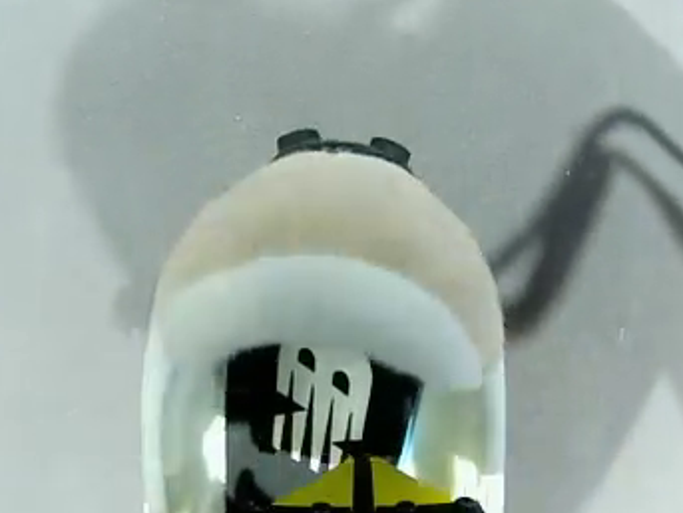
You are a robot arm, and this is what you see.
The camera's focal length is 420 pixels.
The distance from the camera to the point at x=251, y=110 is 0.154 m.
In the real scene, the point at x=570, y=386 and the point at x=86, y=6 are separated by 0.288 m, point to point.
The point at x=86, y=6 lies at roughly 0.147 m from the camera.
